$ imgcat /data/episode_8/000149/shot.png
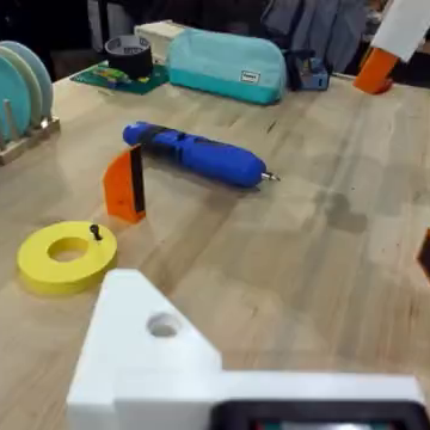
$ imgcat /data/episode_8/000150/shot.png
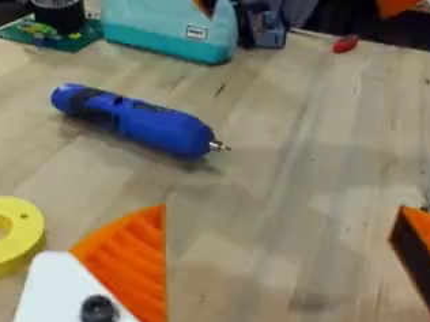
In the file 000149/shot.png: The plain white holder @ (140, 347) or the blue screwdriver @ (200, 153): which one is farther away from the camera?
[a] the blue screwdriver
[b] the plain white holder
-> a
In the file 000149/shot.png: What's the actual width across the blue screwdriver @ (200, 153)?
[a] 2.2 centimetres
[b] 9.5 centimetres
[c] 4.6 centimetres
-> c
